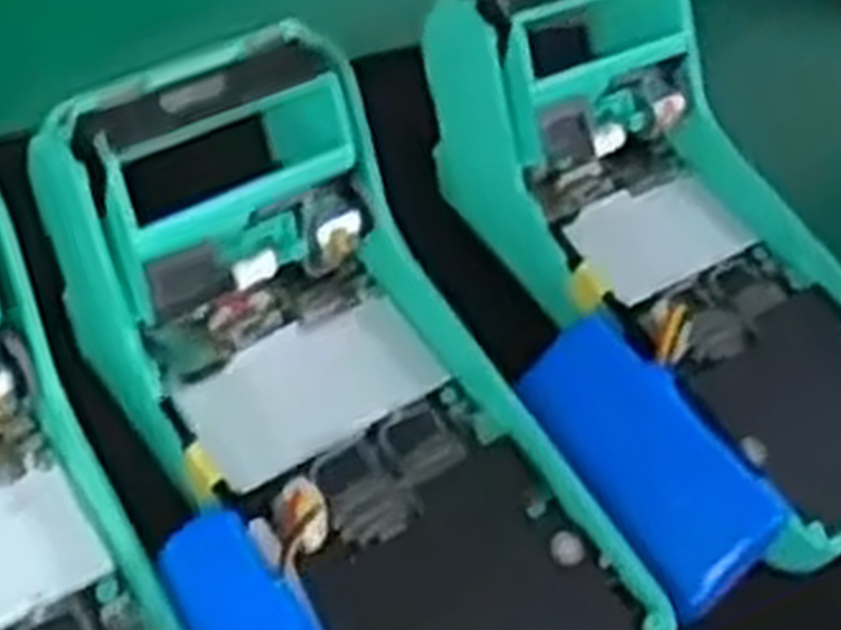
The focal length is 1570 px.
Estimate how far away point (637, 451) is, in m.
0.36
